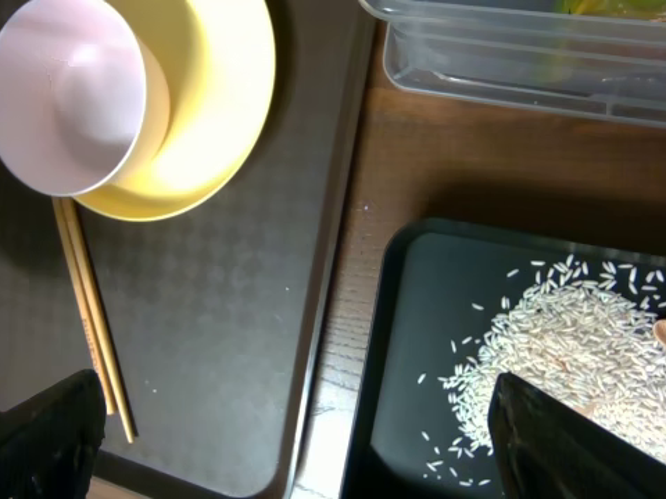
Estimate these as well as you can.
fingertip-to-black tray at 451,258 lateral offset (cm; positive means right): 9
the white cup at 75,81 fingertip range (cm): 30
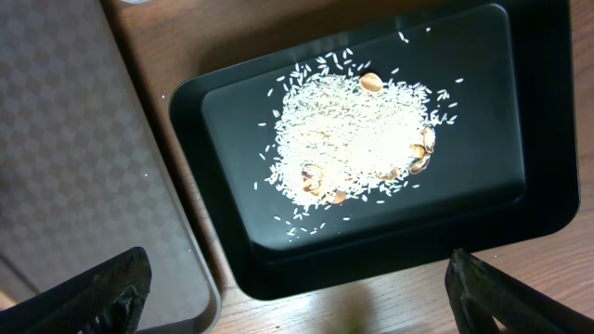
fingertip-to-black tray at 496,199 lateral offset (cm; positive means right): 18
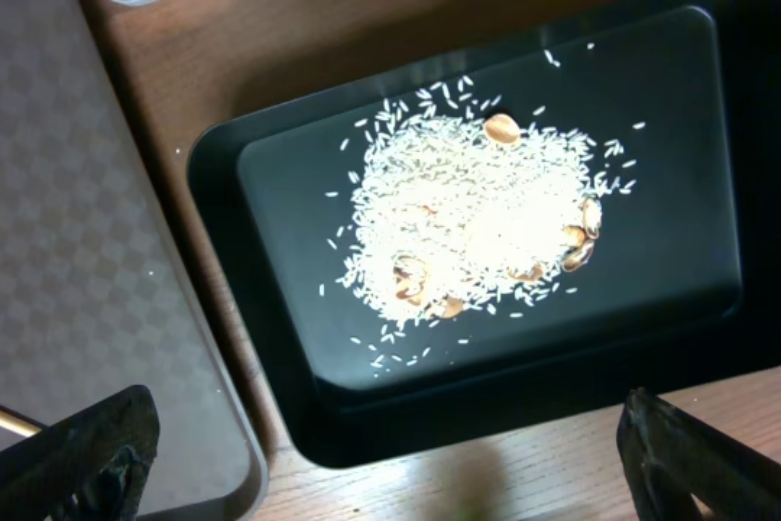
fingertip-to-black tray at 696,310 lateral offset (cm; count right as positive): 18
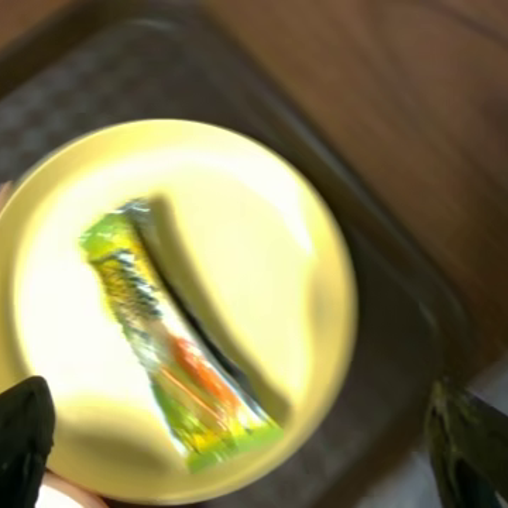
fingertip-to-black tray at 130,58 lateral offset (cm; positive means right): -6
